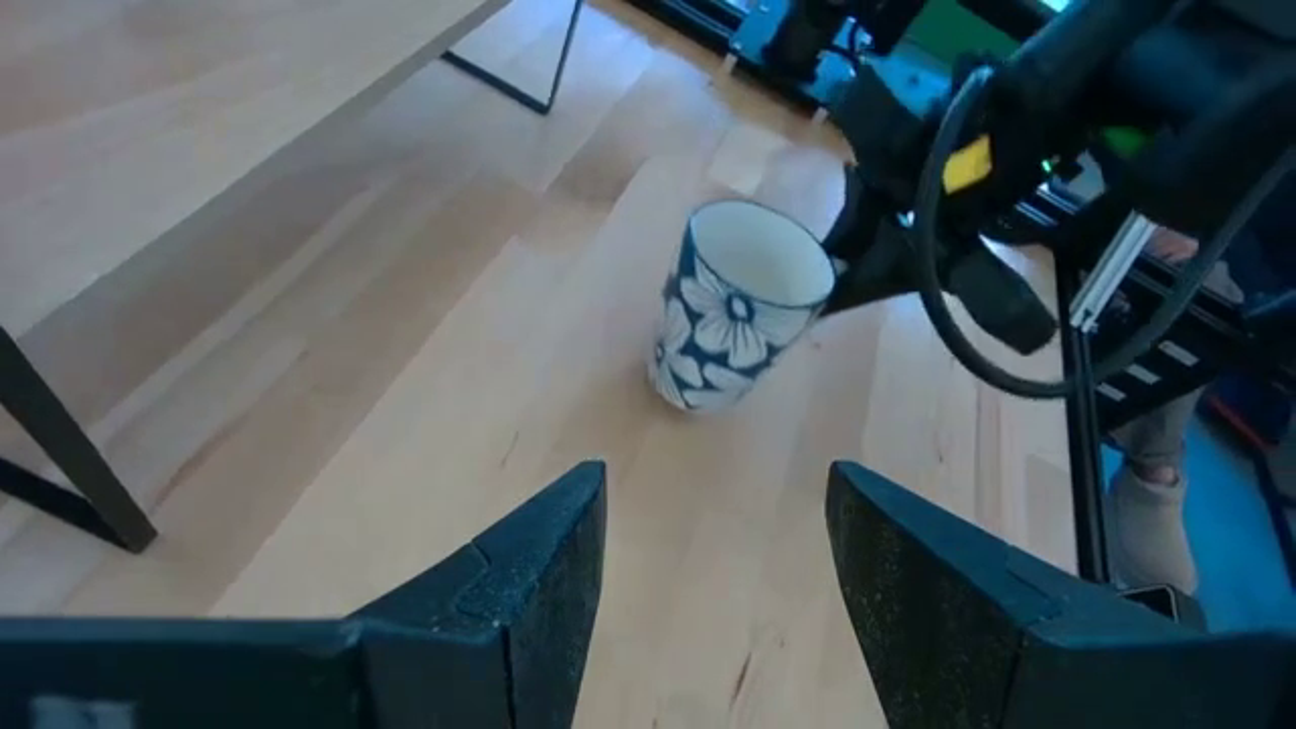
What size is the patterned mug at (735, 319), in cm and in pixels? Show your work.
Actual span ≈ 12.5 cm
Endpoints: (702, 410), (776, 212)
Span in the image = √((776 − 702)² + (410 − 212)²) = 211 px
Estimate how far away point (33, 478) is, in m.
0.280
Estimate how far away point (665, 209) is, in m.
0.524
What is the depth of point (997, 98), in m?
0.289
